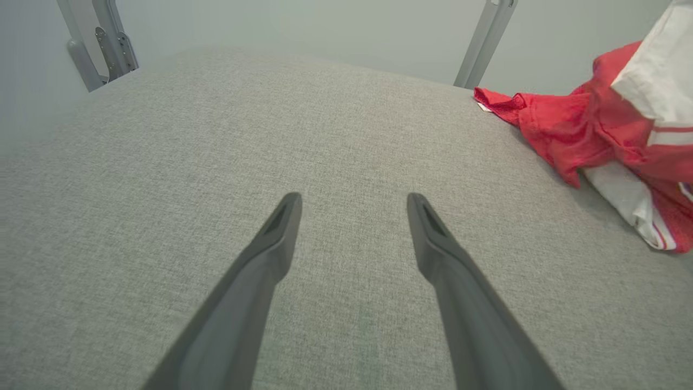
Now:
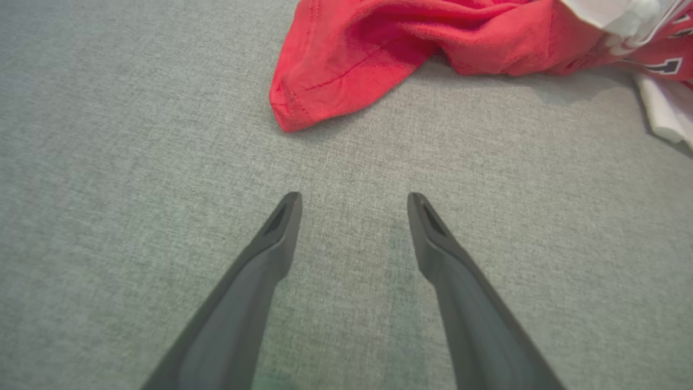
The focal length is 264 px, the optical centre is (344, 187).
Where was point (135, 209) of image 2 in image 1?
[210, 280]
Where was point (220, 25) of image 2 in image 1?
[256, 140]
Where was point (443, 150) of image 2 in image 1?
hidden
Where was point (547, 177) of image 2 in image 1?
[500, 238]
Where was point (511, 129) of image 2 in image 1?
[470, 203]
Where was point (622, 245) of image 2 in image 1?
[563, 285]
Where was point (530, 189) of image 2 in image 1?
[487, 248]
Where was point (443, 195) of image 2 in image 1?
hidden
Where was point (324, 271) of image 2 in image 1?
[345, 318]
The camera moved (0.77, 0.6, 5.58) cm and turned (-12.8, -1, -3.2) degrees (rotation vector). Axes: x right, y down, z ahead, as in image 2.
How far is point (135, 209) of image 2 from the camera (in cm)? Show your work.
In image 1: (210, 280)
Lens distortion: small
With the camera's turn undone = (210, 280) rotated by (12.8, 1, 3.2) degrees = (219, 210)
Parallax in x = 219 - 135 = 84 px
Pixels from centre = 219 - 344 = -125 px
Depth = (focal length * move right - pixels from centre * move ahead) / parallax = (264 * 0.77 - (-125) * 5.58) / 84 = (203.28 - (-697.5)) / 84 = 900.78 / 84 = 10.7 cm
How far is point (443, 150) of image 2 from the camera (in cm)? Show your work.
In image 1: hidden, so can't triangulate
Depth by eye ≈ 13.7 cm
